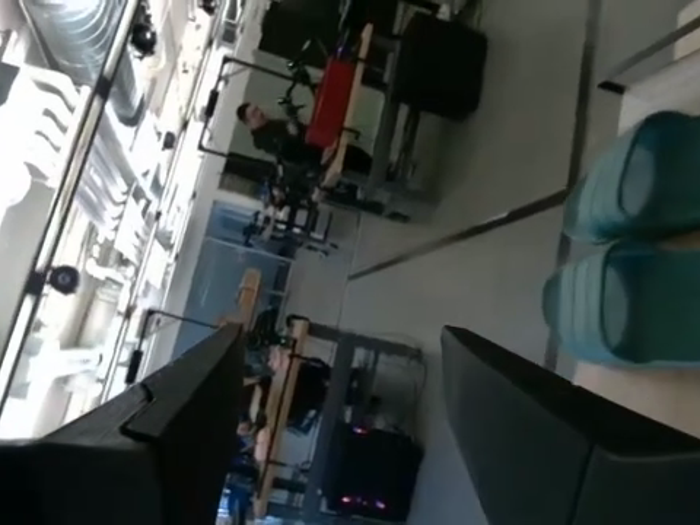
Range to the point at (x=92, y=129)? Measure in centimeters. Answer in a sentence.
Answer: The distance between the lens and the point at (x=92, y=129) is 275.5 cm.
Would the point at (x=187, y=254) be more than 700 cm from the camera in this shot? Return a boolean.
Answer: false
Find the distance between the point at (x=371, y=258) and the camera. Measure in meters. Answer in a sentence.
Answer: Along the camera's viewing axis, the point at (x=371, y=258) is 4.763 m out.
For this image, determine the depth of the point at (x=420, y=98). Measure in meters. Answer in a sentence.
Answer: The point at (x=420, y=98) sits 3.478 m from the camera.
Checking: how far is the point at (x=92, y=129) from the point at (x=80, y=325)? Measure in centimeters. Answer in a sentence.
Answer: The segment joining the point at (x=92, y=129) and the point at (x=80, y=325) has a length of 244.6 cm.
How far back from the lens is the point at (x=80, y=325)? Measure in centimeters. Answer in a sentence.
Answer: Looking through the camera, the point at (x=80, y=325) is about 440.8 cm away.
